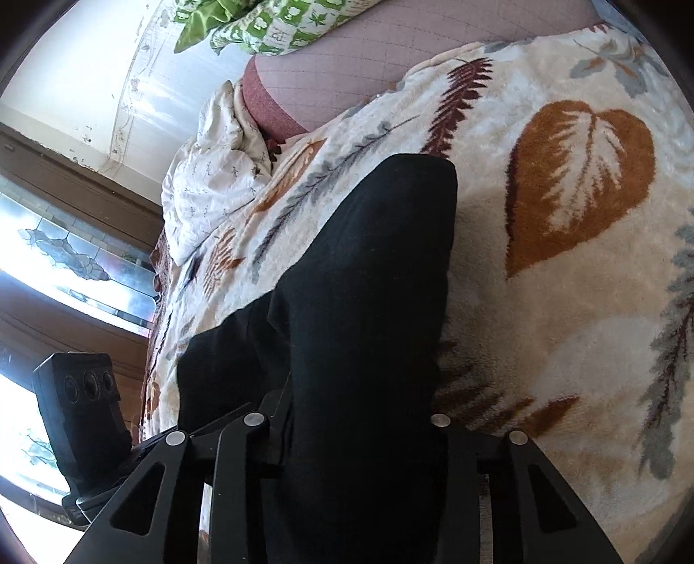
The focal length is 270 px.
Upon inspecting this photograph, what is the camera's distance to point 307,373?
85 mm

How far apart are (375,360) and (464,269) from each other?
0.292 ft

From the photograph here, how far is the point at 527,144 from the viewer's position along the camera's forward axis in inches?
4.90

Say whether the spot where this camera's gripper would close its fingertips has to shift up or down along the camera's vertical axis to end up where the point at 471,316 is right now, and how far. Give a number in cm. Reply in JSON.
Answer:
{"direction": "up", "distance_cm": 2.7}

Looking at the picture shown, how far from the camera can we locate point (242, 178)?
41.6 cm

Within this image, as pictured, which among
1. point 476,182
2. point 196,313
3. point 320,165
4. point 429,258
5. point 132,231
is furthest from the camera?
point 132,231

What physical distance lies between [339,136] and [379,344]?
32.6 cm

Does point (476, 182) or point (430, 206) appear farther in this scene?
point (476, 182)

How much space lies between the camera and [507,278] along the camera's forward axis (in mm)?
118

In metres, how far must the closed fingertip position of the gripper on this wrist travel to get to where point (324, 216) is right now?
0.17

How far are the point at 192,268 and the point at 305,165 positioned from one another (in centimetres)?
34.5

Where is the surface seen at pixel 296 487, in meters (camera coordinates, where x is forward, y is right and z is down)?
(0.064, -0.014, 0.056)

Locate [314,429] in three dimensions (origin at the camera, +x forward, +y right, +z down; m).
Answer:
(0.073, -0.009, 0.039)

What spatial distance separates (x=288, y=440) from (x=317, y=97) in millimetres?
466

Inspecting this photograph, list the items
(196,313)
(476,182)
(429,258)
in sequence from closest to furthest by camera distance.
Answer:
1. (429,258)
2. (476,182)
3. (196,313)

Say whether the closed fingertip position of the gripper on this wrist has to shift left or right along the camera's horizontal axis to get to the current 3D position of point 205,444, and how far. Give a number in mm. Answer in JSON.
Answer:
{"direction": "left", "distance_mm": 47}

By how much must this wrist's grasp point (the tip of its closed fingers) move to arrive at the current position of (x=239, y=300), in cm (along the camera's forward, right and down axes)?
(18.4, -13.0, -3.4)

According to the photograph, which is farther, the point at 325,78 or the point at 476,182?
the point at 325,78

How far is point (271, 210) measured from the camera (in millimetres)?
358

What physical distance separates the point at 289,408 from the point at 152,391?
0.56m

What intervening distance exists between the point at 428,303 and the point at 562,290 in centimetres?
7.6

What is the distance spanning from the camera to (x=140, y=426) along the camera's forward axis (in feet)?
1.72

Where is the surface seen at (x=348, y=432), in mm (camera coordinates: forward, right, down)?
(70, 2, 38)

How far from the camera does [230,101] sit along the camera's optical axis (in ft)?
1.36

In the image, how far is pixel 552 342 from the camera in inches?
3.68

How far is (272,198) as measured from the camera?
14.44 inches

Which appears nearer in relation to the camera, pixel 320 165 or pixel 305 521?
pixel 305 521
